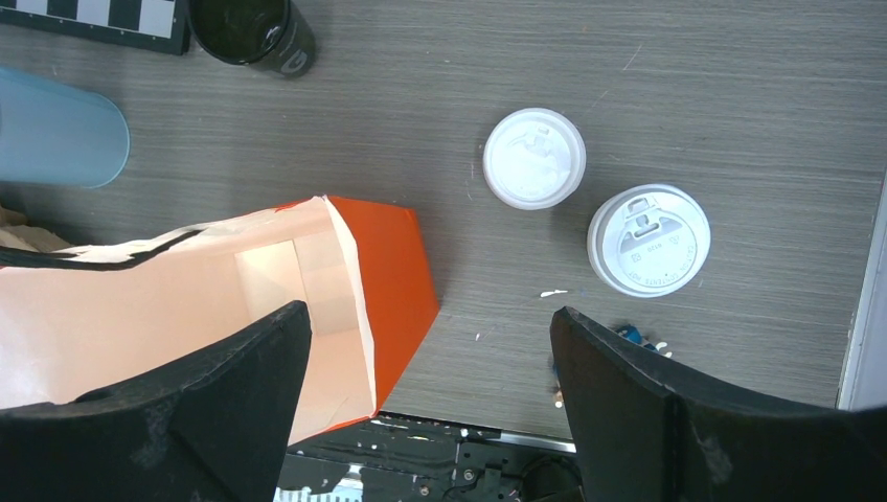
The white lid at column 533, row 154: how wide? 9.3 centimetres
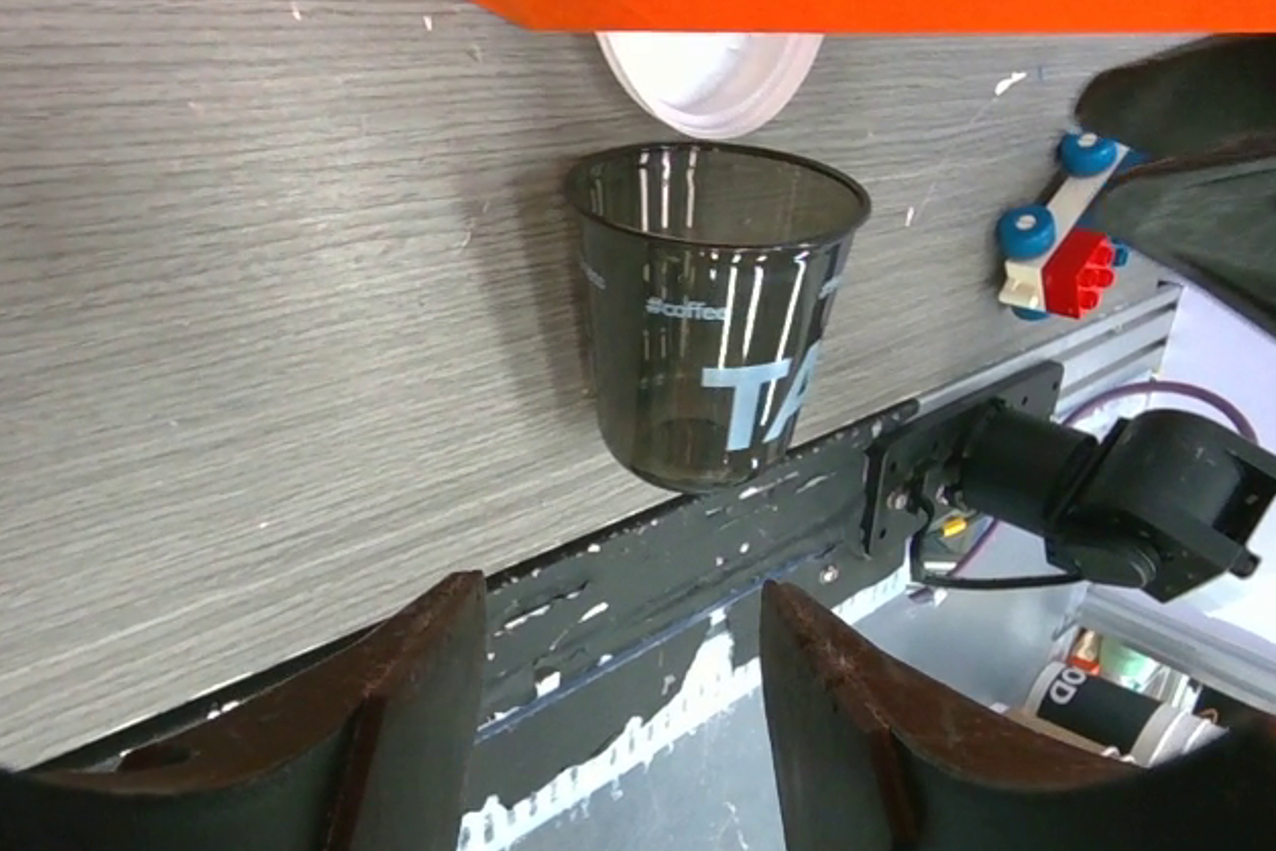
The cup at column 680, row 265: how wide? 7.0 centimetres
